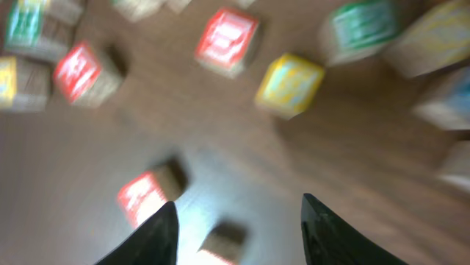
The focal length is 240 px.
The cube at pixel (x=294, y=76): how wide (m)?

0.033 metres.

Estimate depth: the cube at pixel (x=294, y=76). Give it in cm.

15.4 centimetres.

